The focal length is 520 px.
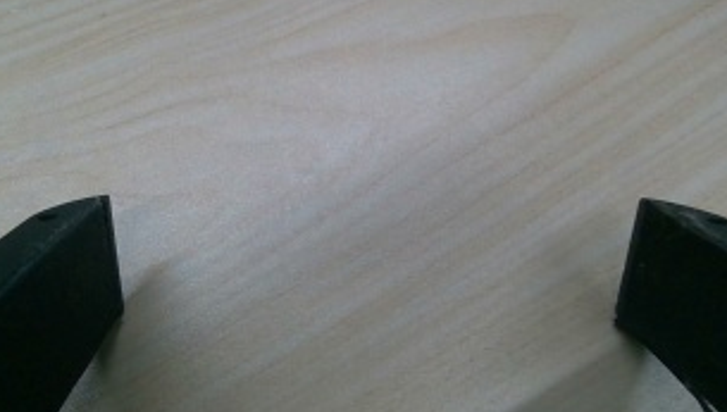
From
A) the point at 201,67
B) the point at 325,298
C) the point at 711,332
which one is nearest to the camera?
the point at 711,332

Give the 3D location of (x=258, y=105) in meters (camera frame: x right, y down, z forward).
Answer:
(-0.025, -0.023, 0.118)

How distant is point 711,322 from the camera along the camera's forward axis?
0.246 ft

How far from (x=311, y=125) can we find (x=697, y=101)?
89 mm

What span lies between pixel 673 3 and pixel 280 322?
0.417 feet

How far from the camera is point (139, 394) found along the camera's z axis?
0.092 meters

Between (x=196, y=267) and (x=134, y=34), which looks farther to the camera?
(x=134, y=34)

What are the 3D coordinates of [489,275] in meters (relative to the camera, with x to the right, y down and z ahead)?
(0.025, 0.014, 0.105)

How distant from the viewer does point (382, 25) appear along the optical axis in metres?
0.130

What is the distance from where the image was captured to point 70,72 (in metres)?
0.119

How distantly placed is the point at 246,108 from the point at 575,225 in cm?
7.6

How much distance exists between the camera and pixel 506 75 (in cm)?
12.5

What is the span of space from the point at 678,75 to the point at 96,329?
0.446 feet

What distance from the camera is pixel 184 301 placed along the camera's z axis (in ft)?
0.324

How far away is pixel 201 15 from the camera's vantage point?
128 millimetres

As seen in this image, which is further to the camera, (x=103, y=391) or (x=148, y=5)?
(x=148, y=5)

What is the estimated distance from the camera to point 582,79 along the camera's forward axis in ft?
0.412

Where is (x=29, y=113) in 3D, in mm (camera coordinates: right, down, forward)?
(-78, -22, 114)

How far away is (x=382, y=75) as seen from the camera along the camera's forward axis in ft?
0.404

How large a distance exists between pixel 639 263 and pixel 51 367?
0.290 feet

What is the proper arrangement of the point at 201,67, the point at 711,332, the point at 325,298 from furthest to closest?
the point at 201,67
the point at 325,298
the point at 711,332

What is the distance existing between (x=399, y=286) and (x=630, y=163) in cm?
5.9
